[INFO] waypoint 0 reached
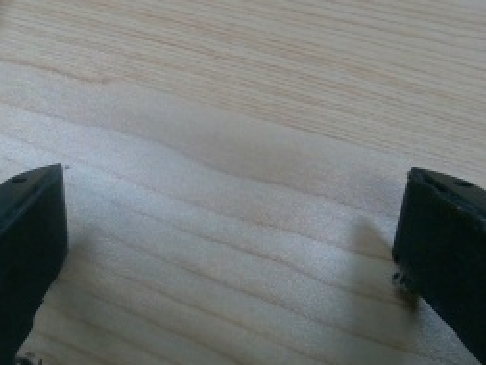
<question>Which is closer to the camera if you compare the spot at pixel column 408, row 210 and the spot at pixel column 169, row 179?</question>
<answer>the spot at pixel column 408, row 210</answer>
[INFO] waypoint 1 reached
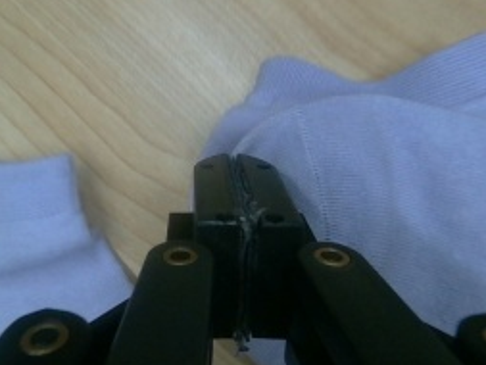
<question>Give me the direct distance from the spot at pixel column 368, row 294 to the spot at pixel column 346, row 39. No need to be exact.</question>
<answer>107mm</answer>
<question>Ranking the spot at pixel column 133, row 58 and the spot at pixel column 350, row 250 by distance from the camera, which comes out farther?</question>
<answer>the spot at pixel column 133, row 58</answer>
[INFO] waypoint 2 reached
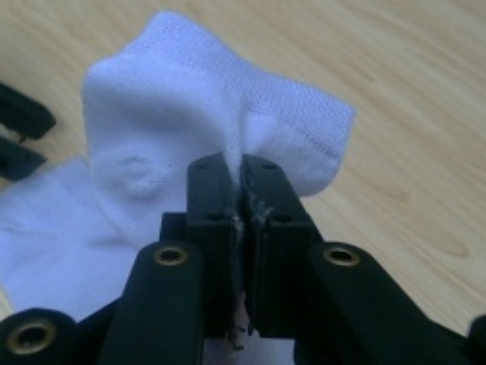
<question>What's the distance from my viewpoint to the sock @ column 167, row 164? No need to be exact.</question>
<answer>117mm</answer>
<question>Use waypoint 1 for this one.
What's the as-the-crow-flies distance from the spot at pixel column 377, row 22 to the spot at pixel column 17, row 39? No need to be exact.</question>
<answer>126mm</answer>
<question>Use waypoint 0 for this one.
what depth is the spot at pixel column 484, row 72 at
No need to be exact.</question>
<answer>139mm</answer>
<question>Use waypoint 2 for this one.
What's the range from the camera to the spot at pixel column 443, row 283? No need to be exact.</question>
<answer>234mm</answer>
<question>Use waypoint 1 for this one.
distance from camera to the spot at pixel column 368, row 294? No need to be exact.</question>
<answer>65mm</answer>
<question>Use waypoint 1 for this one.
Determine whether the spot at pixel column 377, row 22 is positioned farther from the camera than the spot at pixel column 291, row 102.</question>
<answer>yes</answer>
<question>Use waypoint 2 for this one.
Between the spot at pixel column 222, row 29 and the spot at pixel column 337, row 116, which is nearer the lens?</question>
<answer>the spot at pixel column 337, row 116</answer>
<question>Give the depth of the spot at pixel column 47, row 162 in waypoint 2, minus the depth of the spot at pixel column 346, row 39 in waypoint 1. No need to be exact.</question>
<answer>85mm</answer>
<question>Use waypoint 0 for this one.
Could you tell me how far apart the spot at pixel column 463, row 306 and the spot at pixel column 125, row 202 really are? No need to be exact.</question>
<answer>75mm</answer>
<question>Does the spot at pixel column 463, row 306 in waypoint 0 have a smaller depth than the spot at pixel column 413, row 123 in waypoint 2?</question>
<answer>yes</answer>
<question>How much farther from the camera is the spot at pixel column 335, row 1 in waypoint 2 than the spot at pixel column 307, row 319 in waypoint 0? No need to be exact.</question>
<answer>251mm</answer>
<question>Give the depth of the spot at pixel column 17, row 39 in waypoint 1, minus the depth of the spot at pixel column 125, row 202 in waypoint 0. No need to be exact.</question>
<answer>33mm</answer>
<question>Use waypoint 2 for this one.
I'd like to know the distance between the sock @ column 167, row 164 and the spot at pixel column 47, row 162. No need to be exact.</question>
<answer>148mm</answer>
